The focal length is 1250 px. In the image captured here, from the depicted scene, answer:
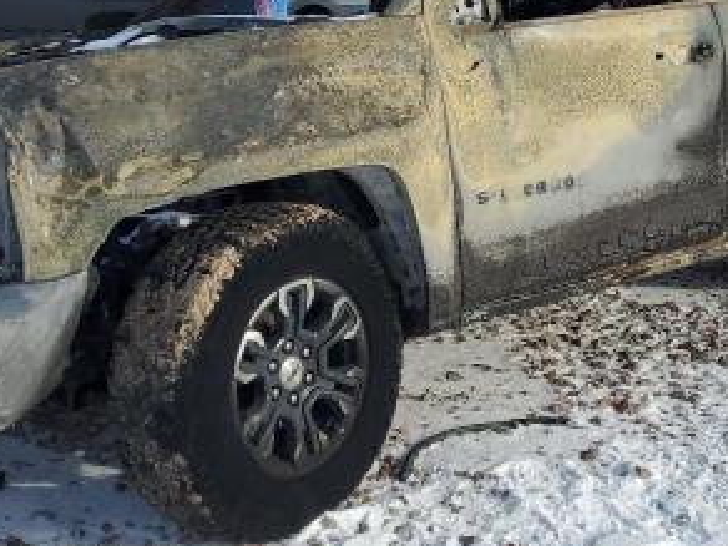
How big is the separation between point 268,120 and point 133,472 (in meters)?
0.90

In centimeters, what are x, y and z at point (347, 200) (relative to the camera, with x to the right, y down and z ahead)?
(-4, -20, 350)

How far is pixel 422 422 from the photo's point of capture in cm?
403

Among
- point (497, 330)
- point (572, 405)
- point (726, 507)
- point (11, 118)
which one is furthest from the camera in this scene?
point (497, 330)

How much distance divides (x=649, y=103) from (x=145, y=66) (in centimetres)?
161

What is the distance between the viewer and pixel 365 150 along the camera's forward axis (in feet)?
10.7

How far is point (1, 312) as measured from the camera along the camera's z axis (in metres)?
2.87

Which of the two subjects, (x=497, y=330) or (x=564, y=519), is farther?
(x=497, y=330)

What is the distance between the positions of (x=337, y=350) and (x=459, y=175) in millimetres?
590

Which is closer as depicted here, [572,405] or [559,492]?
[559,492]

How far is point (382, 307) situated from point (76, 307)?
793mm

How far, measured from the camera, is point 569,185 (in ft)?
12.0

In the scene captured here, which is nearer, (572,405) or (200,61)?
(200,61)

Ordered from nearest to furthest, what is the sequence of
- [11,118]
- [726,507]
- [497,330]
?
[11,118]
[726,507]
[497,330]

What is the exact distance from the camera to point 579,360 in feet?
15.0

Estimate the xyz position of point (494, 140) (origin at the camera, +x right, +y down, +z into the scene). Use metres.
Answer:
(0.37, -0.37, 3.49)

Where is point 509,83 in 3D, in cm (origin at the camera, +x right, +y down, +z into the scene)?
(41, -54, 351)

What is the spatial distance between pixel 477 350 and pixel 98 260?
1.86 metres

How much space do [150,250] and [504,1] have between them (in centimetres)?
221

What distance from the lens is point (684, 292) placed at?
541 centimetres

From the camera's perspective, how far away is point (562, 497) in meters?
3.43

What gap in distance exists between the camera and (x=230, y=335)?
3.03m

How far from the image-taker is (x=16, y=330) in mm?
2883
